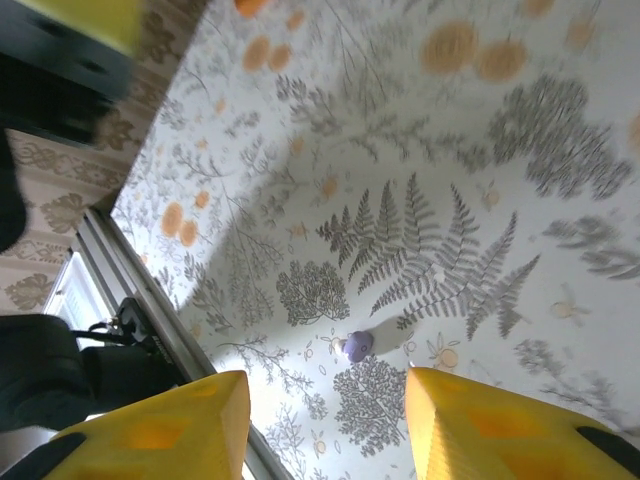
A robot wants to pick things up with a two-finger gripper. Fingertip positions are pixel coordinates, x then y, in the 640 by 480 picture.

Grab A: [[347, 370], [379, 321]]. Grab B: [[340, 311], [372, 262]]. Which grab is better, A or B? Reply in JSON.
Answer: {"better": "A", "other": "misses"}

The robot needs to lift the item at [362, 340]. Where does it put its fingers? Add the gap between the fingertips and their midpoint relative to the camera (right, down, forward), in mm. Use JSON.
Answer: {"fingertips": [[345, 327], [381, 366]], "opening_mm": 37, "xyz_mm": [27, 72, 265]}

